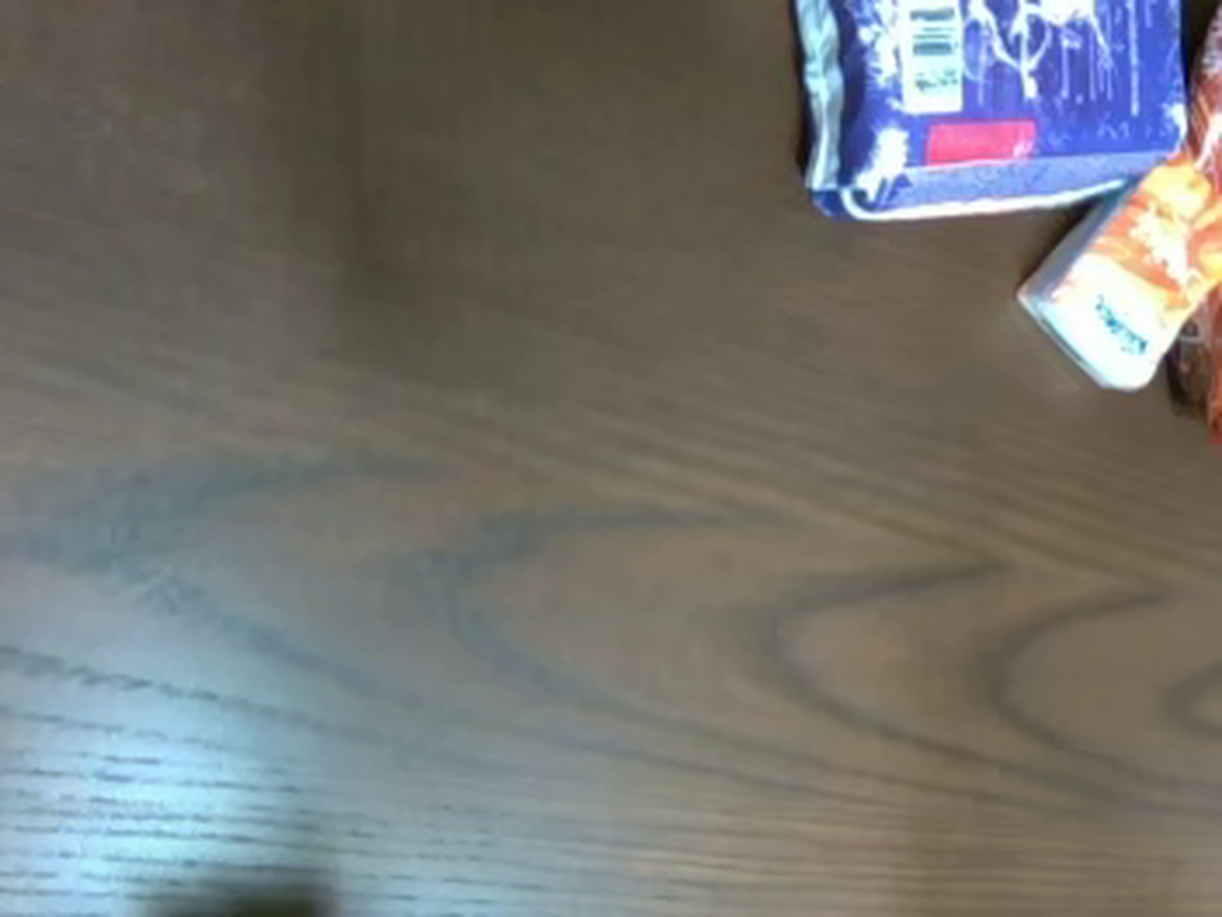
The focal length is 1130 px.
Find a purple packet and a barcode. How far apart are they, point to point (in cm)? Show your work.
Purple packet: pixel (998, 78), depth ≈ 34.7 cm
Barcode: pixel (928, 26), depth ≈ 33.7 cm
Difference across the image ≈ 2.5 cm
Depth difference = 34.7 − 33.7 = 1.0 cm
Distance = √(difference across the image² + depth difference²) = √(2.5² + 1.0²) = 2.7 cm
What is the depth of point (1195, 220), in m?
0.41
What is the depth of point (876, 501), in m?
0.41
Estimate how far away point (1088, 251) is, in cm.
39.8
